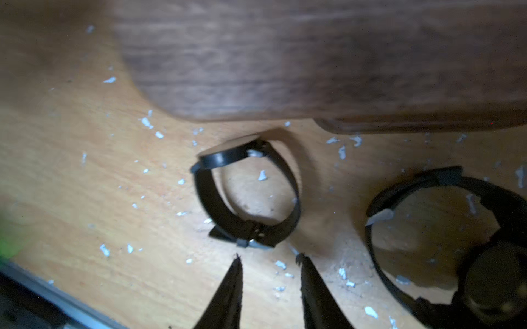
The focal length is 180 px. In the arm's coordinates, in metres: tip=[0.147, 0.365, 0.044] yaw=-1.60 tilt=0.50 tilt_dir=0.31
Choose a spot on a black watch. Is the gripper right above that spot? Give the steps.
Black watch: pixel (248, 196)
Going straight down, the gripper lands at: (273, 250)
Gap right in the picture ≈ -0.022 m
Gap up in the picture ≈ 0.027 m
Picture right, in the arm's axes = (cos(yaw), sin(yaw)) = (cos(-1.60), sin(-1.60)) = (-0.029, -1.000)
Picture up, in the arm's axes = (-sin(yaw), cos(yaw)) = (1.000, -0.029)
Move = gap right × picture right + gap up × picture up = -0.022 × (-0.029, -1.000) + 0.027 × (1.000, -0.029) = (0.028, 0.021) m
Target = tip + move = (0.147, 0.365) + (0.028, 0.021) = (0.175, 0.386) m
Length of the move = √(0.028² + 0.021²) = 0.035 m
Lined up (within 0.02 m)? 0.035 ≥ 0.02, so no
